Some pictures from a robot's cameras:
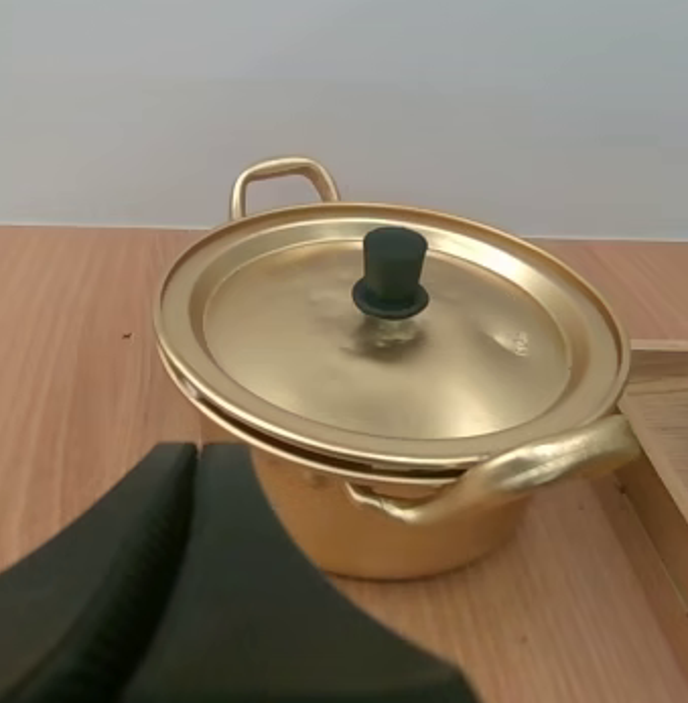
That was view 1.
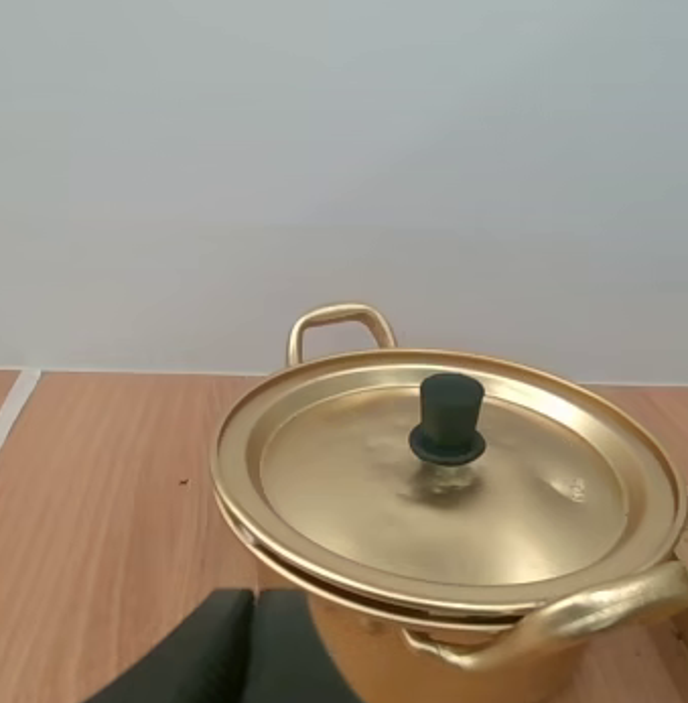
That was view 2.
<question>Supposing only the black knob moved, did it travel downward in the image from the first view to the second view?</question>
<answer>yes</answer>
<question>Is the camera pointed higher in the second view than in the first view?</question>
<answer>yes</answer>
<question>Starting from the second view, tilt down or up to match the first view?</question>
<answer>down</answer>
